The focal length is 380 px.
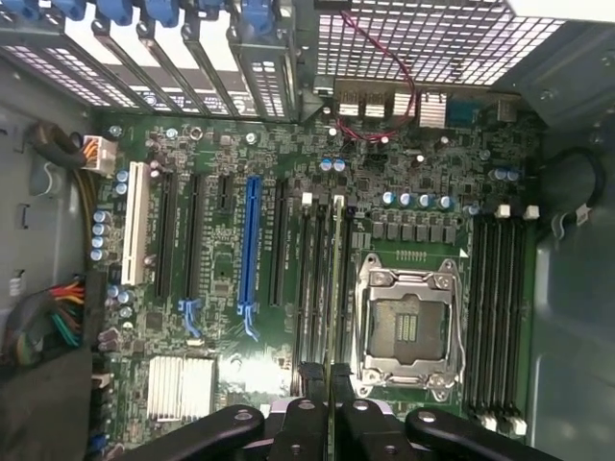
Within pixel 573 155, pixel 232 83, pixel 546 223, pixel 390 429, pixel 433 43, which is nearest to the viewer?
pixel 390 429

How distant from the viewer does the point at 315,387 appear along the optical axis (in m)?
0.116

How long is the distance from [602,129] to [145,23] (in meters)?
0.246

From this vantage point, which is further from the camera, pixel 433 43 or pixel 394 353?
pixel 394 353

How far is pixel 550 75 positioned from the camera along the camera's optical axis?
197 millimetres

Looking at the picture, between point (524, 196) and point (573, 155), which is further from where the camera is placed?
point (524, 196)

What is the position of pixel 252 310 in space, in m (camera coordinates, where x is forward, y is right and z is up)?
(0.267, -0.038, -0.054)

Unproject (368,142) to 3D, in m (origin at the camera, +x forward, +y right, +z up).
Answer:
(0.273, 0.045, 0.067)

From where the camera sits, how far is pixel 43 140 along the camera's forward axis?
0.211m

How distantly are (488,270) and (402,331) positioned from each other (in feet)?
0.249

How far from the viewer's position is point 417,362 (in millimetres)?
268

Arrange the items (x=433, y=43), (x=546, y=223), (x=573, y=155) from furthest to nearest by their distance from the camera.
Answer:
(x=546, y=223), (x=573, y=155), (x=433, y=43)

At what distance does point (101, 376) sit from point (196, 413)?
0.241 feet

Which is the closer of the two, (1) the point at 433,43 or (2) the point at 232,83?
(1) the point at 433,43

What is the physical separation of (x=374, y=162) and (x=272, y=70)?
11.1cm

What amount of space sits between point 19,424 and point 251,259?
0.152 meters

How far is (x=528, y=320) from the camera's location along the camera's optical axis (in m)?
0.272

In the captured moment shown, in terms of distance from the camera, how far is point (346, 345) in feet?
0.887

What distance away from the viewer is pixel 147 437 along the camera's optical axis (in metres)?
0.272

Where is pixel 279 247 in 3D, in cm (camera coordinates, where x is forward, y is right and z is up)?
(27.1, -2.0, -0.9)

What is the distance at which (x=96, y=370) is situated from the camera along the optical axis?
0.271 meters

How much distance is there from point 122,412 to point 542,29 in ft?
1.133

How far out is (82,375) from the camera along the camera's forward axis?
0.240 meters
